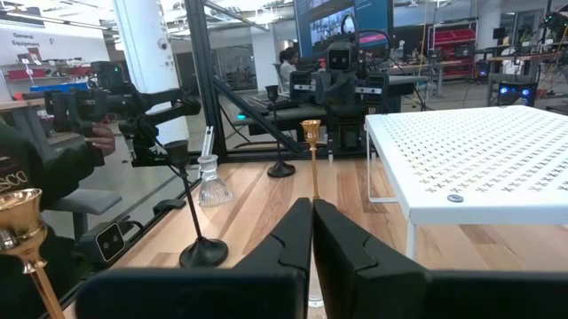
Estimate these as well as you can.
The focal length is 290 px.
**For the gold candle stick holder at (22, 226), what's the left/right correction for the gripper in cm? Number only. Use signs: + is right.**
-16.5

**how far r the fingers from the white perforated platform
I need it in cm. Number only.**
22.4

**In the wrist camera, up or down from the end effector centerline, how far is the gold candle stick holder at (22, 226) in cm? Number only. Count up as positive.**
-4.0

